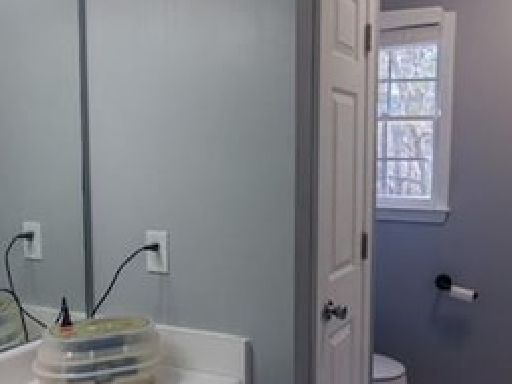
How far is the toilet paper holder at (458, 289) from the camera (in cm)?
292.8
